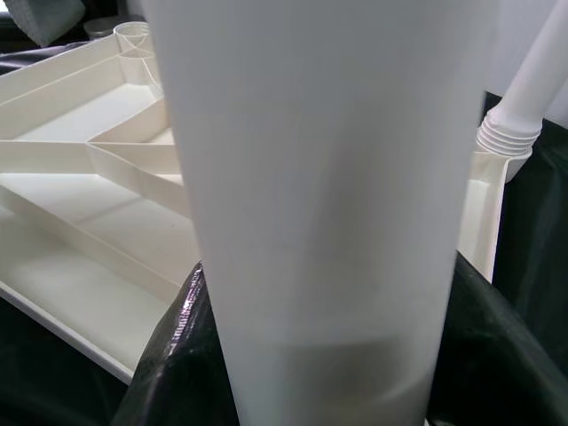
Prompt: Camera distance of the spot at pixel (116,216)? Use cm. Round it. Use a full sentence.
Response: The spot at pixel (116,216) appears at a camera distance of 26 cm.

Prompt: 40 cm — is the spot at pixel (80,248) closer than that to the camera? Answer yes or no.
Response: yes

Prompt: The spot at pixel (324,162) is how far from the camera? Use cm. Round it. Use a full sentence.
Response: The distance between the lens and the spot at pixel (324,162) is 5 cm.

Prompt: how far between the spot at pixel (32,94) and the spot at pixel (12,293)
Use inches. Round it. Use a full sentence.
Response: The direct distance between the spot at pixel (32,94) and the spot at pixel (12,293) works out to 9 in.

